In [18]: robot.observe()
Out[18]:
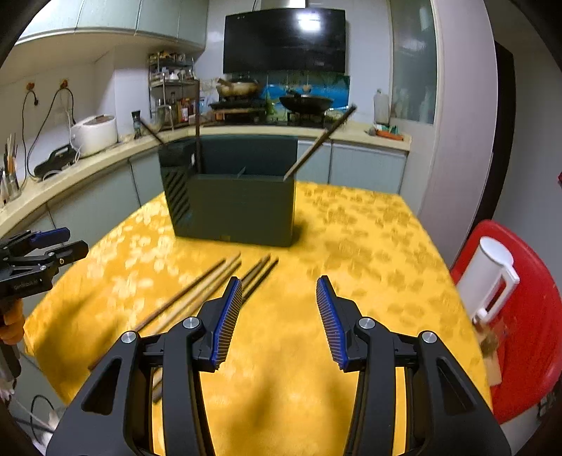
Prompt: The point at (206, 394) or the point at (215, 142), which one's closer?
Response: point at (206, 394)

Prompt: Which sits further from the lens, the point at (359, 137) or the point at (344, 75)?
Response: point at (344, 75)

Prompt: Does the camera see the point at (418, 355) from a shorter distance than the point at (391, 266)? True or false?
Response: true

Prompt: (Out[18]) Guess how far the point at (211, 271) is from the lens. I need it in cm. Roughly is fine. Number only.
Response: 29

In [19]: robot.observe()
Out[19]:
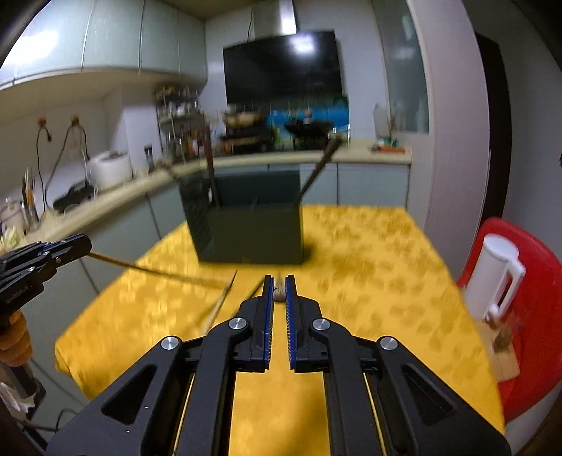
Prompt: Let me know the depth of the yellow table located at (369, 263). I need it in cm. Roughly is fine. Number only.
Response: 37

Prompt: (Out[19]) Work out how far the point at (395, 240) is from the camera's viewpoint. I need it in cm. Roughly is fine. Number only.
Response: 42

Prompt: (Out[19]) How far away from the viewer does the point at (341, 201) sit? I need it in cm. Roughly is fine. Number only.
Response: 111

